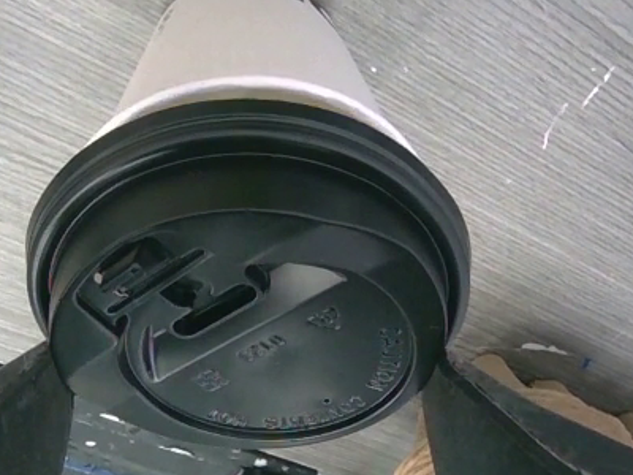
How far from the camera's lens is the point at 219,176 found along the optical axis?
0.112 meters

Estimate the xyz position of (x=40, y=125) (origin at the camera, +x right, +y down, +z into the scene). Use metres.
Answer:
(-0.105, -0.042, 0.254)

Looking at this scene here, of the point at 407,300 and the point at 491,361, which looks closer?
the point at 407,300

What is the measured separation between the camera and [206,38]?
15.5 cm

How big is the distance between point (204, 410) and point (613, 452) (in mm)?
80

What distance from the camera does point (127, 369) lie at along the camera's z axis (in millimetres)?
129

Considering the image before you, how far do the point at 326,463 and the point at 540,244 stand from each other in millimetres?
192

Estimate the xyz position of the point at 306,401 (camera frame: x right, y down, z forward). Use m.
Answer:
(-0.002, 0.034, 0.140)

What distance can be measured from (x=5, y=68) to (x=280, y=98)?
158 mm

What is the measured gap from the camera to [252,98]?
12.4 cm

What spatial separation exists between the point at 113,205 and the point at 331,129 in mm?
39

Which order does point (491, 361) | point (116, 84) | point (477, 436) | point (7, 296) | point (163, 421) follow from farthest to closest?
point (491, 361) > point (7, 296) > point (116, 84) > point (163, 421) > point (477, 436)

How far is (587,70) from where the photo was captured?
0.861 ft

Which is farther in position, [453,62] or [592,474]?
[453,62]

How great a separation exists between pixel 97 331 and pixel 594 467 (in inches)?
3.29

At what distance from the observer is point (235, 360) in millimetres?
131

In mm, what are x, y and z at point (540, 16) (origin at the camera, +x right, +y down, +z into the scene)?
(77, -76, 247)

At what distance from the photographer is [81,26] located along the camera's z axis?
0.232 metres

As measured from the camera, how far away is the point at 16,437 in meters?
0.105

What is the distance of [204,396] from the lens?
0.448 feet

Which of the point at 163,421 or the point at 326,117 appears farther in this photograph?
the point at 163,421

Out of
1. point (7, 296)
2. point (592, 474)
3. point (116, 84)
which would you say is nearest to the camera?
point (592, 474)

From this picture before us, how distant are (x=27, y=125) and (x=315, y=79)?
0.540 ft
